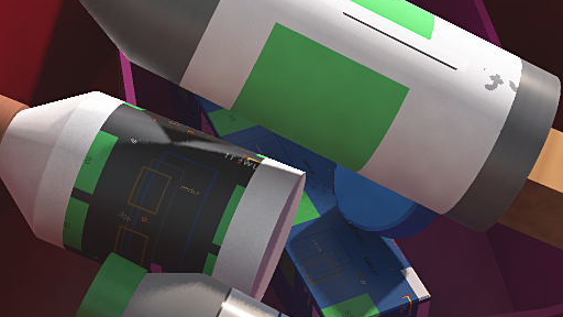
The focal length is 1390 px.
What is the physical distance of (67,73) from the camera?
0.646 meters

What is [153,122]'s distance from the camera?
1.667 ft

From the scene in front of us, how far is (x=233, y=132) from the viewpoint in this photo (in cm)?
60.6

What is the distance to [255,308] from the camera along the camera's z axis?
0.441 meters

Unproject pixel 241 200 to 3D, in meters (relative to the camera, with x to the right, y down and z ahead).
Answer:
(-0.014, 0.015, 0.490)

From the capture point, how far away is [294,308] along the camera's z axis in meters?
0.575

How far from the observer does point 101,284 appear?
435 millimetres

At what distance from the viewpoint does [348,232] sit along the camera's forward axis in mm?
570

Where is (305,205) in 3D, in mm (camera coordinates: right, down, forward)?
(10, 19, 579)

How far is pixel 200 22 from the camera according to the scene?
45.1 centimetres

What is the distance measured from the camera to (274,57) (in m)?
0.453
